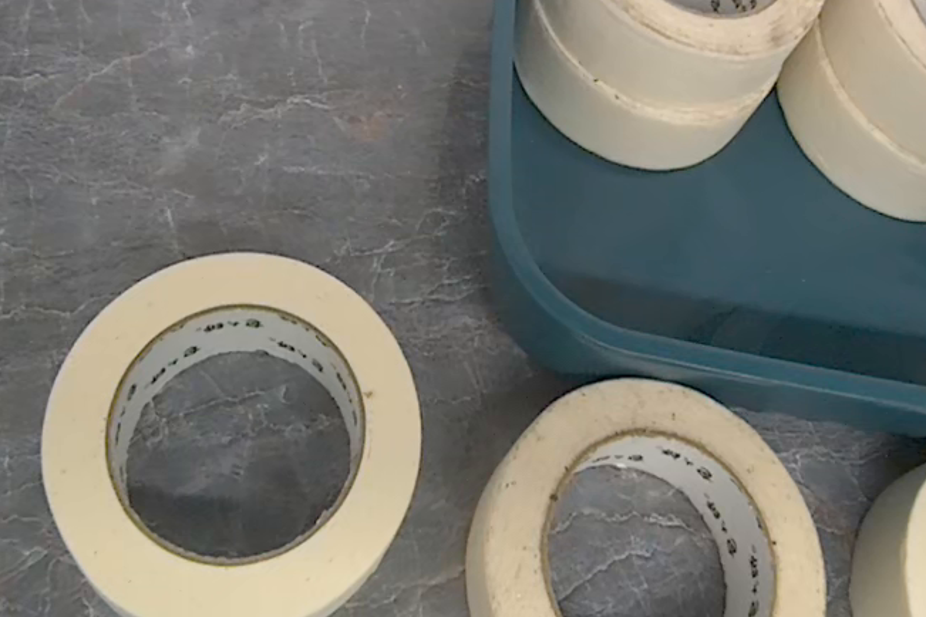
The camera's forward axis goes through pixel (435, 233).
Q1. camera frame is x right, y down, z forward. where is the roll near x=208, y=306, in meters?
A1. [-0.085, 0.023, 0.317]

